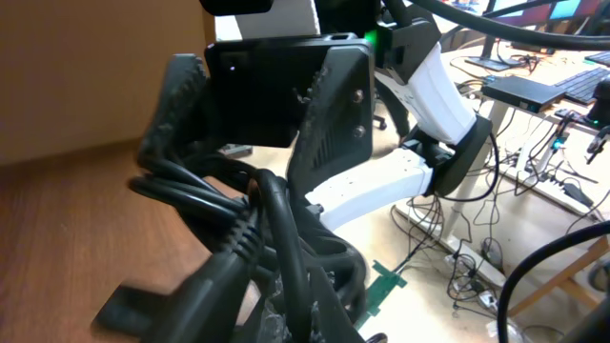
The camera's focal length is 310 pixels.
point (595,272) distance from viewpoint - 4 ft
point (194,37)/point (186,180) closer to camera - point (186,180)
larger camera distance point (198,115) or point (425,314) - point (425,314)
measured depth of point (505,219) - 6 ft
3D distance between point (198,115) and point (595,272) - 6 ft
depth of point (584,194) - 7 ft
